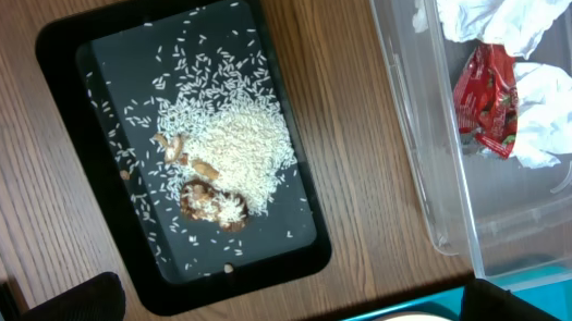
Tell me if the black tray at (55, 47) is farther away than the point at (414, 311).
no

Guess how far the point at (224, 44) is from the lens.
Maybe 32.4 cm.

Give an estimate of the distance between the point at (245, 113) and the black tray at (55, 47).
Close to 16.6 cm.

